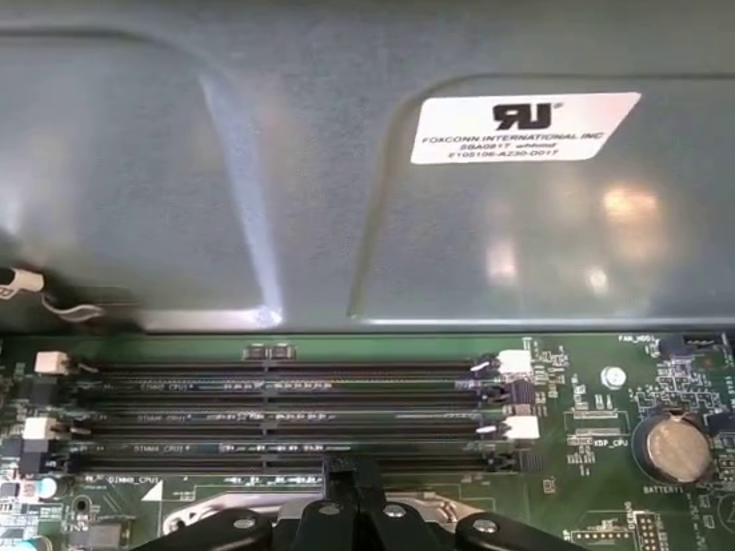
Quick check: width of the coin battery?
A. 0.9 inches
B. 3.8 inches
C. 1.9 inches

A.

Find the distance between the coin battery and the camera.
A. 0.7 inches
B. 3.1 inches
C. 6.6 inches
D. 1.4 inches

C.

